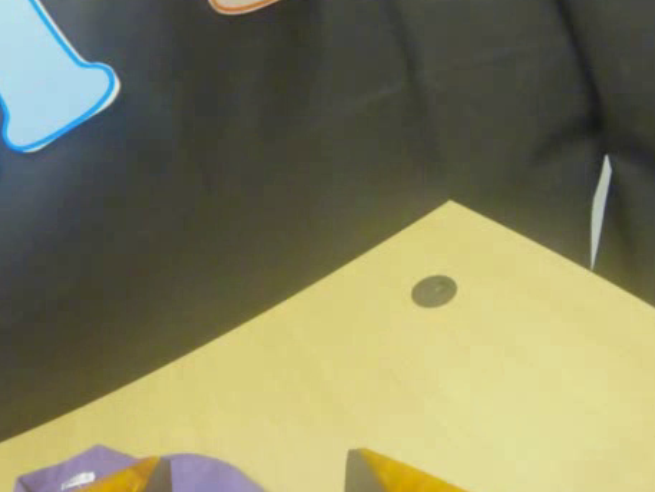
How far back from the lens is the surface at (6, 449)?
53.2 cm

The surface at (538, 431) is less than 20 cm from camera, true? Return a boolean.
false

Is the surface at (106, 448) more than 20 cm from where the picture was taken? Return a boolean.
true

